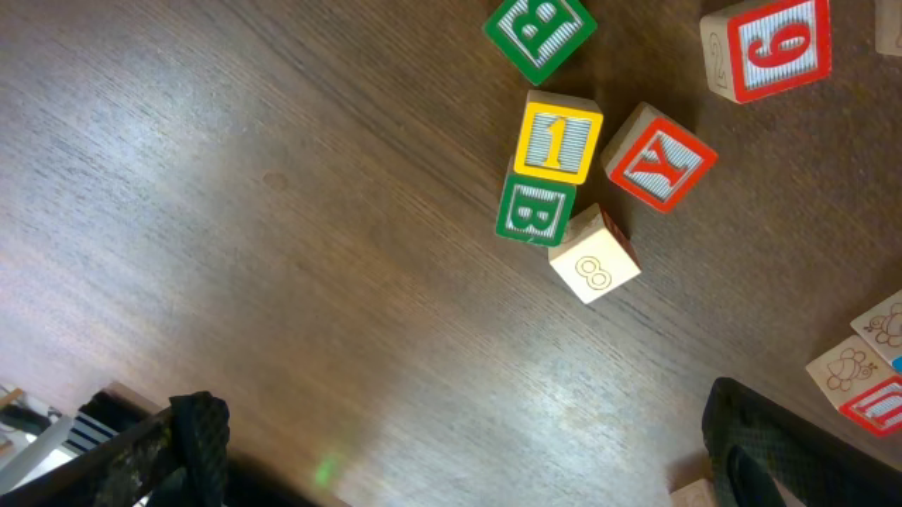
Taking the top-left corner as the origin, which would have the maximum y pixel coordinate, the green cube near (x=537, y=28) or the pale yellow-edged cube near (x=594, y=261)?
The pale yellow-edged cube.
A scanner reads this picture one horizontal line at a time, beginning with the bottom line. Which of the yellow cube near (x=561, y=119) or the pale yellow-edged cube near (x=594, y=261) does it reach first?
The pale yellow-edged cube.
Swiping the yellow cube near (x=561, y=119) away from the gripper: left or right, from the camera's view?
Right.
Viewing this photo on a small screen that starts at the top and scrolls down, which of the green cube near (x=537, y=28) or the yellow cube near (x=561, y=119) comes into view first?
The green cube.
